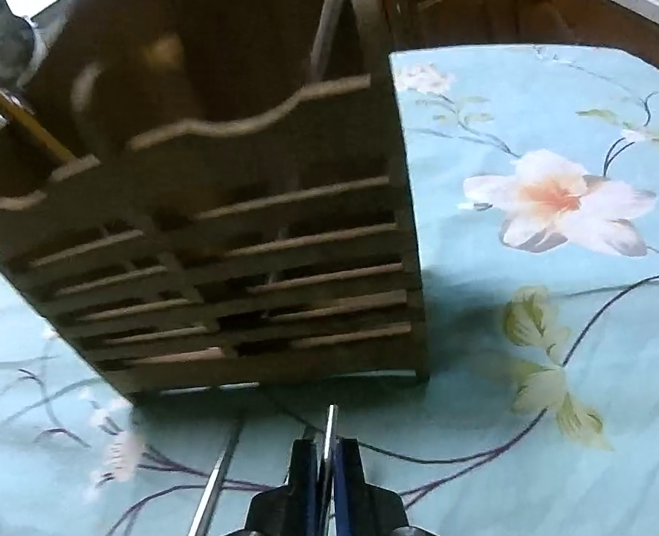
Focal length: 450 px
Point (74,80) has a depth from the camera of 14.7 centimetres.
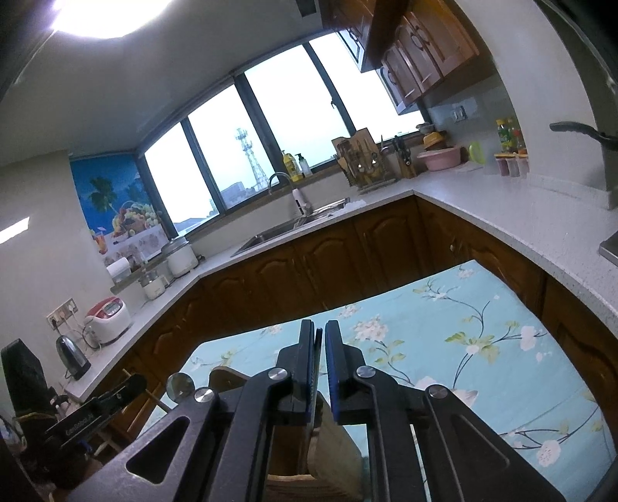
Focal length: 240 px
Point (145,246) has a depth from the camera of 179.4 centimetres.
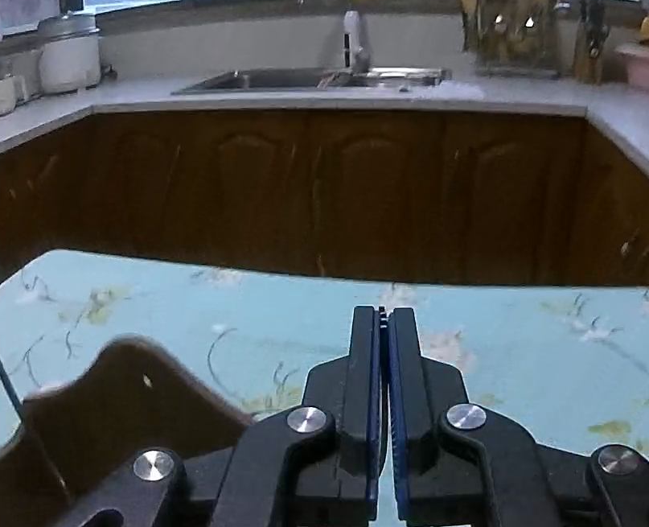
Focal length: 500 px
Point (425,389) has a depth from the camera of 9.2 centimetres.
